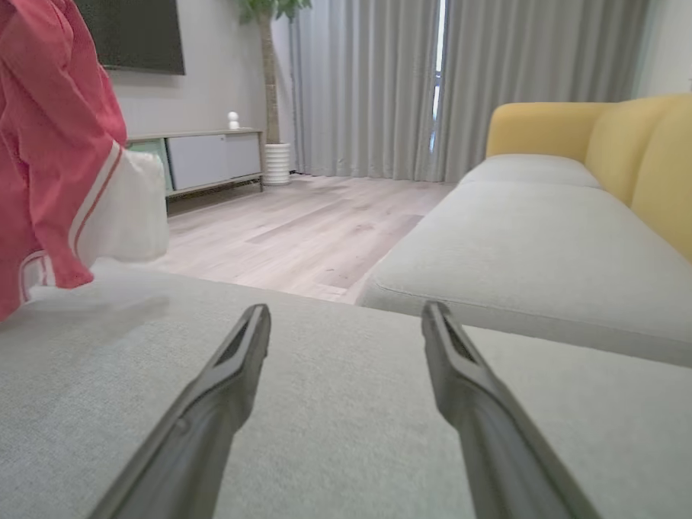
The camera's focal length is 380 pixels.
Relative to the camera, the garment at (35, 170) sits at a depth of 1.1 feet.
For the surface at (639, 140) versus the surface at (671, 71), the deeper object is the surface at (671, 71).
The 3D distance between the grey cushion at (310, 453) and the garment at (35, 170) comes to 1.2 feet.
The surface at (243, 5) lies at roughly 10.4 feet from the camera.
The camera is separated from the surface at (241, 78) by 10.8 feet.
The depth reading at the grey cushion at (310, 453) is 0.7 feet.
